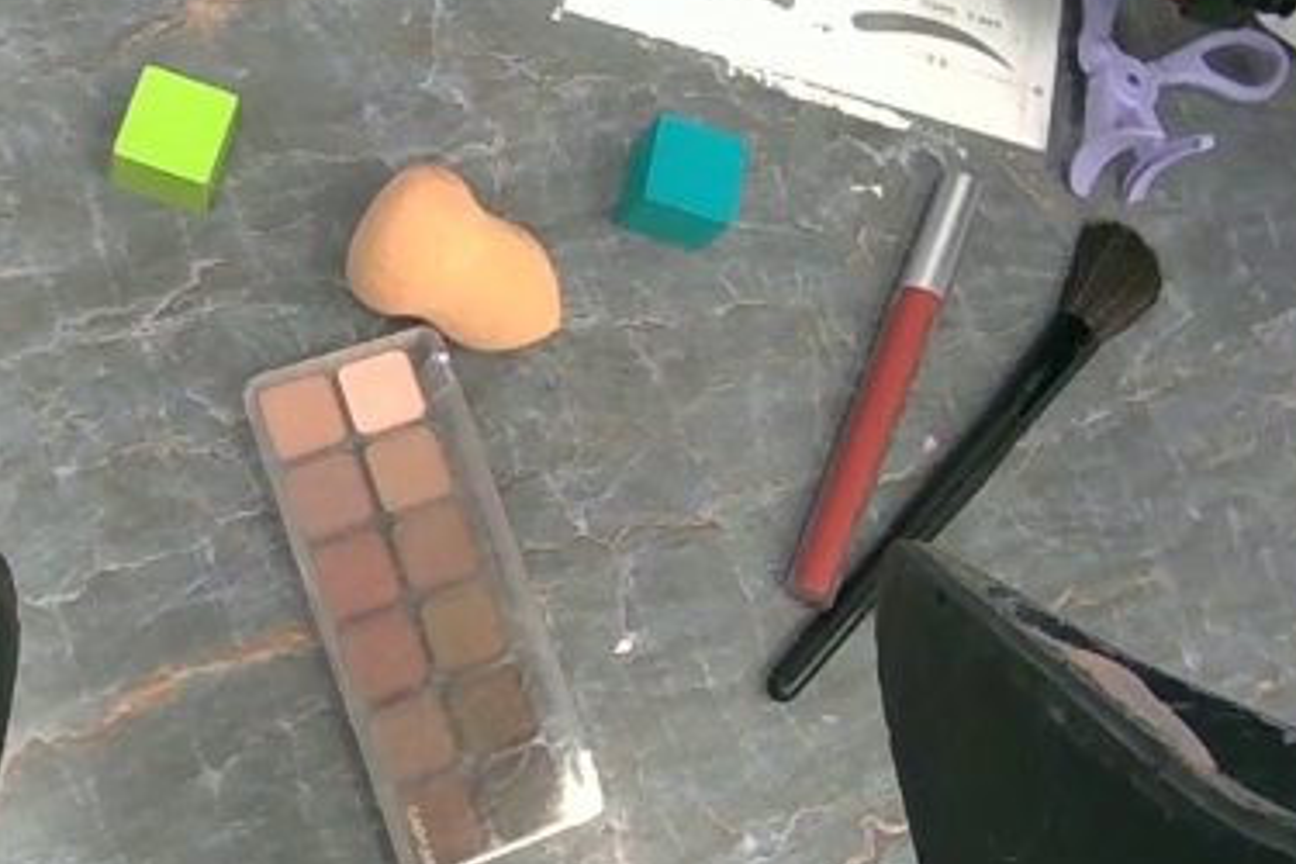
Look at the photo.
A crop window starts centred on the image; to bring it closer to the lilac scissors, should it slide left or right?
right

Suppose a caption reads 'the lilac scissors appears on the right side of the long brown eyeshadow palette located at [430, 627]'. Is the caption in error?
no

